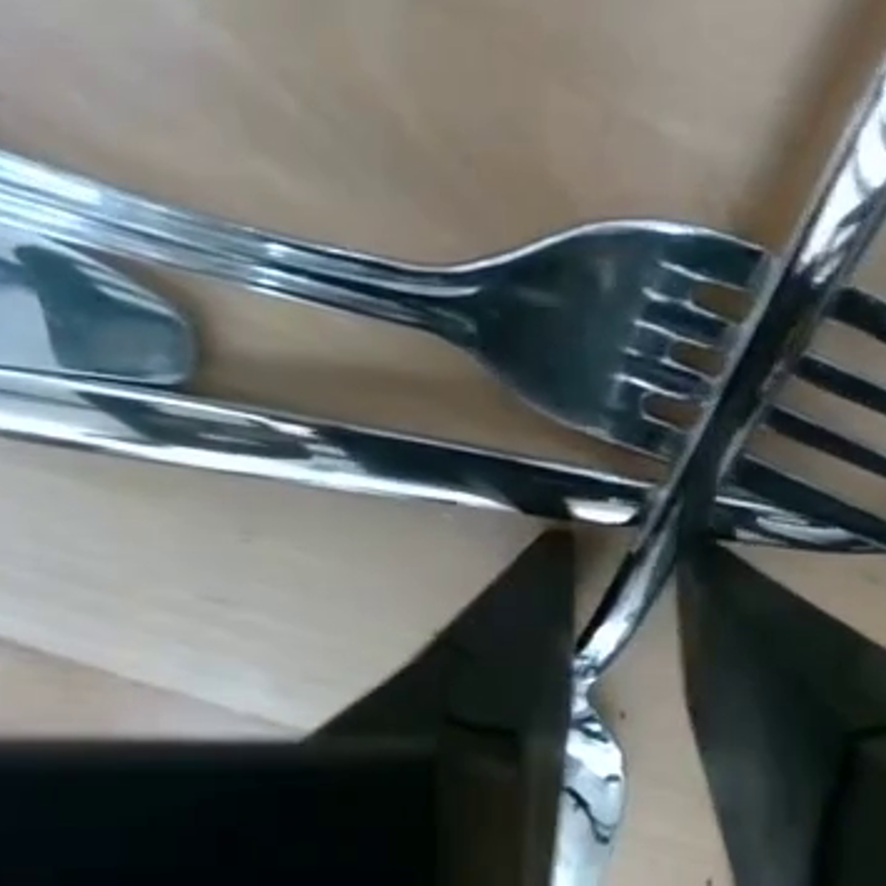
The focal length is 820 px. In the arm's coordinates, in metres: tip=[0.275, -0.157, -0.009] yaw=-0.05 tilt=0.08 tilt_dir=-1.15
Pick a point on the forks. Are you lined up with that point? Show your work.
Forks: at (562, 323)
Going straight down, the gripper lands at: (629, 575)
Offset right in the picture ≈ -0.010 m
Offset up in the picture ≈ 0.037 m
Picture right, in the arm's axes = (cos(yaw), sin(yaw)) = (cos(-0.05), sin(-0.05)) = (0.999, -0.050)
Picture up, in the arm's axes = (-sin(yaw), cos(yaw)) = (0.050, 0.999)
Move = offset right * picture right + offset up * picture up = -0.010 * (0.999, -0.050) + 0.037 * (0.050, 0.999) = (-0.008, 0.037) m
Target = tip + move = (0.275, -0.157) + (-0.008, 0.037) = (0.267, -0.120) m
Length of the move = sqrt((-0.008)^2 + 0.037^2) = 0.038 m
Lined up (within 0.02 m)? 0.038 >= 0.02, so no
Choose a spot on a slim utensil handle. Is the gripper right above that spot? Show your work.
Slim utensil handle: at (807, 265)
Going straight down, the gripper lands at: (629, 575)
Offset right in the picture ≈ 0.017 m
Offset up in the picture ≈ 0.042 m
Picture right, in the arm's axes = (cos(yaw), sin(yaw)) = (cos(-0.05), sin(-0.05)) = (0.999, -0.050)
Picture up, in the arm's axes = (-sin(yaw), cos(yaw)) = (0.050, 0.999)
Move = offset right * picture right + offset up * picture up = 0.017 * (0.999, -0.050) + 0.042 * (0.050, 0.999) = (0.019, 0.041) m
Target = tip + move = (0.275, -0.157) + (0.019, 0.041) = (0.294, -0.116) m
Length of the move = sqrt(0.019^2 + 0.041^2) = 0.045 m
Lined up (within 0.02 m)? 0.045 >= 0.02, so no
